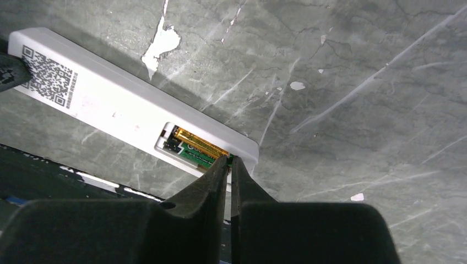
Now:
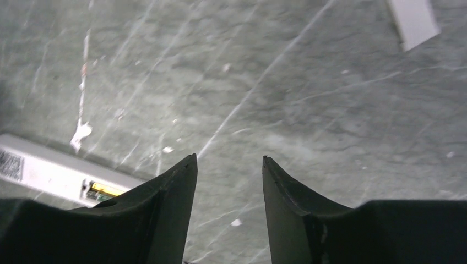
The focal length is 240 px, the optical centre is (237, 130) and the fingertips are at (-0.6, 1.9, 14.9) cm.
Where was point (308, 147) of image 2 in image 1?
out of view
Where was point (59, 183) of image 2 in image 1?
[127, 123]
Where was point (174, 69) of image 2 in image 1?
out of view
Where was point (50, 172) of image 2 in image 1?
[117, 104]
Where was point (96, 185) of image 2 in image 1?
[181, 131]
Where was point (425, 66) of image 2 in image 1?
out of view
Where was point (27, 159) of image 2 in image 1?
[82, 78]
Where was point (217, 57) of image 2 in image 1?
out of view
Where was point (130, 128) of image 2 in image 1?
[245, 44]
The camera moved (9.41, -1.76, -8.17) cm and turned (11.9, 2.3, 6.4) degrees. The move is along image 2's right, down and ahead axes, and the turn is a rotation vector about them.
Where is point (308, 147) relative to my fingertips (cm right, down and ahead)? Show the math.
In image 1: out of view, so can't triangulate
Depth by eye ~ 22.4 cm
Right of the camera = (x - centre x) * depth / focal length = (308 - 237) * 22.4 / 240 = 6.6 cm
Down from the camera = (y - centre y) * depth / focal length = (147 - 130) * 22.4 / 240 = 1.6 cm
Offset = (right, down, depth) - fingertips = (6.6, 1.6, 22.4) - (-0.6, 1.9, 14.9) = (7.2, -0.3, 7.5) cm
Between the fingers? no
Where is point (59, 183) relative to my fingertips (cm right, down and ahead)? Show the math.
In image 1: (127, 123)
Lens distortion: small
Corrected for the turn = (127, 123) rotated by (-11.9, -2.3, -6.4) degrees = (115, 187)
Parallax in x = 115 - 59 = 56 px
Pixels from centre = 115 - 237 = -122 px
Depth = (focal length * move right - pixels from centre * move ahead) / parallax = (240 * 9.41 - (-122) * (-8.17)) / 56 = (2258.4 - 996.74) / 56 = 1261.66 / 56 = 22.5 cm
Right of the camera ~ -16.9 cm
Down from the camera ~ 5.1 cm
Offset = (right, down, depth) - fingertips = (-16.9, 5.1, 22.5) - (-0.6, 1.9, 14.9) = (-16.3, 3.2, 7.6) cm
Between the fingers? no
